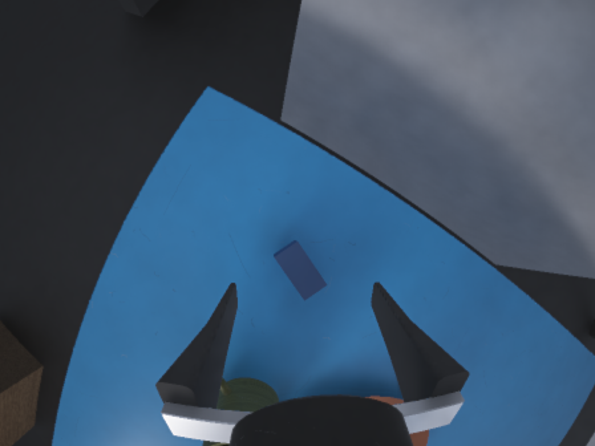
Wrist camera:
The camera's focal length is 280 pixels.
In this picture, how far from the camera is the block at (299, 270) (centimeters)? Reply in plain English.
The depth of the block at (299, 270) is 24.9 centimetres.

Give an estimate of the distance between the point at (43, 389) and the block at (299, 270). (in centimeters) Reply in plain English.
A straight line from the point at (43, 389) to the block at (299, 270) would be 152.8 centimetres long.

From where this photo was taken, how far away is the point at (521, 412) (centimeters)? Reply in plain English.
The camera is separated from the point at (521, 412) by 31.7 centimetres.

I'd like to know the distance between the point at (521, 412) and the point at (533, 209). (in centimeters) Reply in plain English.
Straight-line distance, the point at (521, 412) to the point at (533, 209): 45.1 centimetres.

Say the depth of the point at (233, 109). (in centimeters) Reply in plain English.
Measured from the camera, the point at (233, 109) is 26.7 centimetres away.

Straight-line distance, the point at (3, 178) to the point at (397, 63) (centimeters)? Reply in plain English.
The point at (3, 178) and the point at (397, 63) sit about 156.4 centimetres from each other.

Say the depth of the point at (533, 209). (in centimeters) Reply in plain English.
Along the camera's viewing axis, the point at (533, 209) is 51.5 centimetres out.

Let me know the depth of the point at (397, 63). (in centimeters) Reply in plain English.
The distance from the camera to the point at (397, 63) comes out to 39.9 centimetres.

